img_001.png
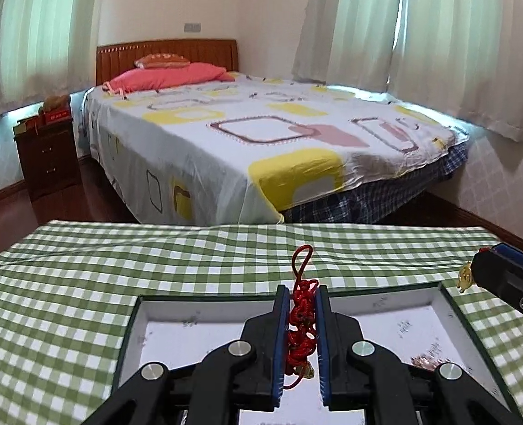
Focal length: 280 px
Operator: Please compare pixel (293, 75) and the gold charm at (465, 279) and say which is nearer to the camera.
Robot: the gold charm at (465, 279)
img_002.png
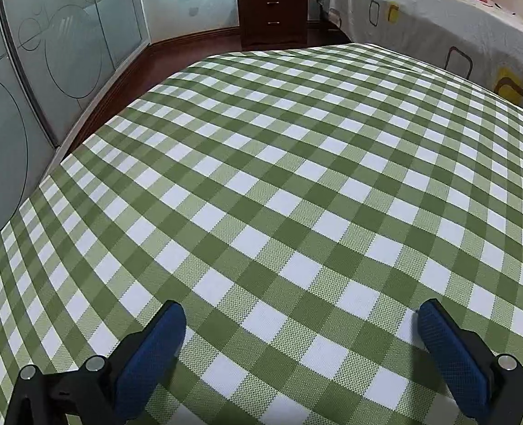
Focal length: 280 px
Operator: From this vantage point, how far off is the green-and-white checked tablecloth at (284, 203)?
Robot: 0.15 metres
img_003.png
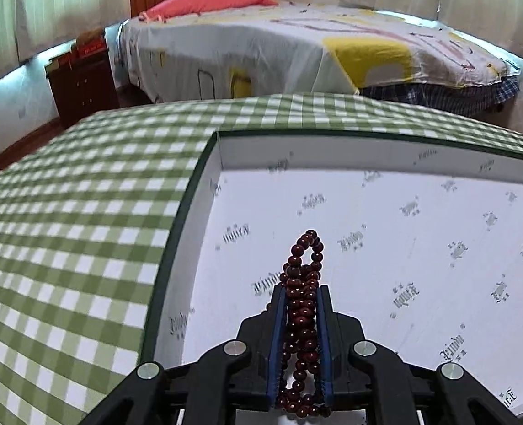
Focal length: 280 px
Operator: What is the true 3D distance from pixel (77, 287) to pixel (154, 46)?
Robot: 1.14 metres
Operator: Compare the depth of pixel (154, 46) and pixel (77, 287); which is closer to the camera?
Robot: pixel (77, 287)
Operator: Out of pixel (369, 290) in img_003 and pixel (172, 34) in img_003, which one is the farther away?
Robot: pixel (172, 34) in img_003
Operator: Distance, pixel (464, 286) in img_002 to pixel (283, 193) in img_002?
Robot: 0.11 metres
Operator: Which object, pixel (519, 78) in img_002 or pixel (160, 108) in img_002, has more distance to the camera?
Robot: pixel (519, 78) in img_002
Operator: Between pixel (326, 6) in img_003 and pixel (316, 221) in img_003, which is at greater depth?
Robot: pixel (326, 6) in img_003
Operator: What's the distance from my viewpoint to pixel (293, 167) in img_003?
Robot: 0.23 metres
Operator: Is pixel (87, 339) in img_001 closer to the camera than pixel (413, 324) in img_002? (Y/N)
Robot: N
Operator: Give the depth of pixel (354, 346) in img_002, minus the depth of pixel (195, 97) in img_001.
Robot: -1.10 metres
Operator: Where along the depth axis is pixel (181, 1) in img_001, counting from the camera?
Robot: 1.94 metres
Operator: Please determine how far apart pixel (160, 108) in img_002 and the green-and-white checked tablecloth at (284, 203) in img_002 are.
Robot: 0.16 metres
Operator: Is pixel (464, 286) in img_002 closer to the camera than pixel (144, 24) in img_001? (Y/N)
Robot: Y
